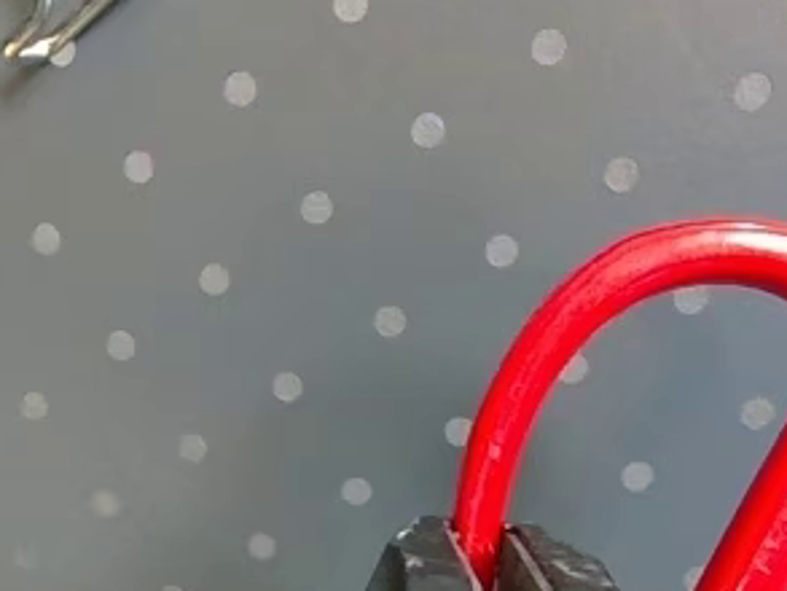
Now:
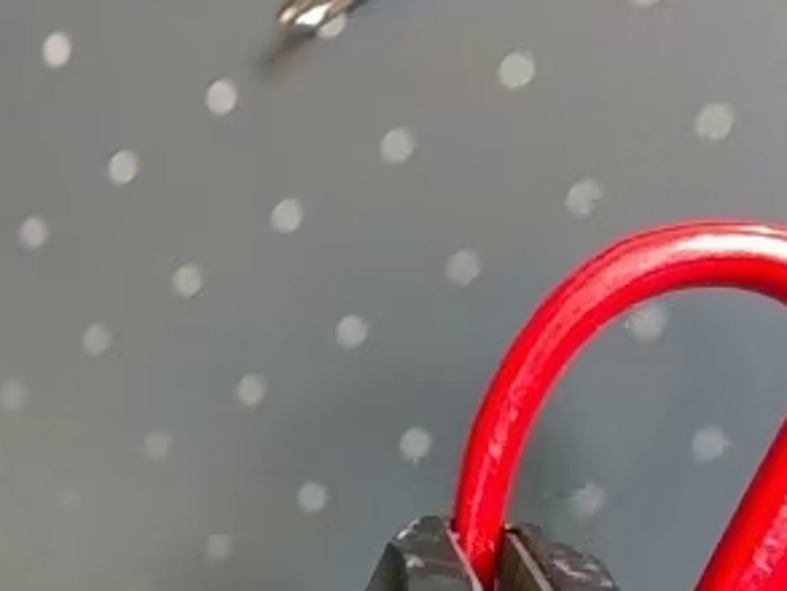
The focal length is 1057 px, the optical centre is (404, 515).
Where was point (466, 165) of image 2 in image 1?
[206, 183]
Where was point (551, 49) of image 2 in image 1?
[270, 69]
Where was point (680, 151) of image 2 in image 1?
[401, 160]
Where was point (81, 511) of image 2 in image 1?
out of view
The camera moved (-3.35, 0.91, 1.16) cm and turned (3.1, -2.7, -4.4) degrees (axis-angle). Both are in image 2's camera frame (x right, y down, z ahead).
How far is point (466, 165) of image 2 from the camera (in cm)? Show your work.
In image 1: (206, 183)
Lens distortion: small
With the camera's turn undone = (206, 183) rotated by (-3.1, 2.7, 4.4) degrees = (283, 235)
Parallax in x = 283 - 466 = -183 px
Pixels from centre = 283 - 404 = -121 px
Depth = (focal length * move right - pixels from centre * move ahead) / parallax = (1057 * (-3.35) - (-121) * 1.16) / (-183) = (-3540.95 - (-140.36)) / (-183) = -3400.59 / (-183) = 18.6 cm
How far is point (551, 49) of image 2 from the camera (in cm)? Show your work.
In image 1: (270, 69)
Lens distortion: small
With the camera's turn undone = (270, 69) rotated by (-3.1, 2.7, 4.4) degrees = (354, 130)
Parallax in x = 354 - 551 = -197 px
Pixels from centre = 354 - 404 = -50 px
Depth = (focal length * move right - pixels from centre * move ahead) / parallax = (1057 * (-3.35) - (-50) * 1.16) / (-197) = (-3540.95 - (-58)) / (-197) = -3482.95 / (-197) = 17.7 cm
